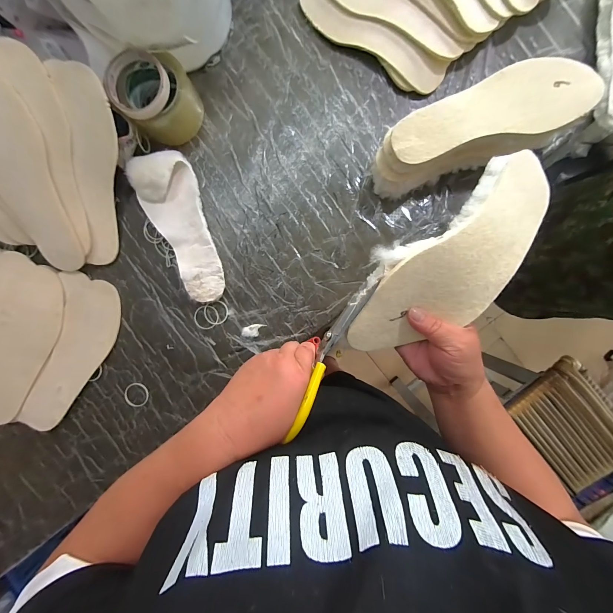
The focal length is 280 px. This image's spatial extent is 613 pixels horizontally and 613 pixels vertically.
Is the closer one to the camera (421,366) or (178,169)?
(421,366)

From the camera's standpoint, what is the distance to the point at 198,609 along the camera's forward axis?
15.9 centimetres

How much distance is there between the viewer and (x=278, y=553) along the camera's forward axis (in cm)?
18.2

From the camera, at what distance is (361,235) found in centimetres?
46.9

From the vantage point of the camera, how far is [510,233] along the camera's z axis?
260 millimetres

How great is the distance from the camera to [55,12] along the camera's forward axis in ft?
1.238

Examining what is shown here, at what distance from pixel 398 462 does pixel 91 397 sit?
0.528 metres

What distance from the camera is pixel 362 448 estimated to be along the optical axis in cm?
24.3

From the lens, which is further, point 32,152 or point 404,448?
point 32,152

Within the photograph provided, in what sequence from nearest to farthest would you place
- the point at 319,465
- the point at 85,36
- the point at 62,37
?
1. the point at 319,465
2. the point at 85,36
3. the point at 62,37

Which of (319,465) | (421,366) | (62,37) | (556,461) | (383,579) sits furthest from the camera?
(556,461)

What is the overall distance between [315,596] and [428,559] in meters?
0.073

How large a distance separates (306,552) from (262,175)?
48.0 centimetres

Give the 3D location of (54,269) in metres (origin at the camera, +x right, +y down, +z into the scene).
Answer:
(-0.427, -0.062, 0.479)

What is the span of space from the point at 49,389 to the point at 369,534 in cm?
56.2

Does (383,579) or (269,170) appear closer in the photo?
(383,579)

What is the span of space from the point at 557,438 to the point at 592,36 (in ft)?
2.555

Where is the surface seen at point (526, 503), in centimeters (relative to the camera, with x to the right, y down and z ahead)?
(18.6, 16.6, 23.9)

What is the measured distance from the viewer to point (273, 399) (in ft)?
0.817

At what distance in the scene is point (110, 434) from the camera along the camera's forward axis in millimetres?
497

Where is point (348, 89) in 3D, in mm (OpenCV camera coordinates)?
(67, -352, 457)

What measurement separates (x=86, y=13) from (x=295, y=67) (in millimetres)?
291

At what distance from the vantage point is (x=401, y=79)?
44.1 cm
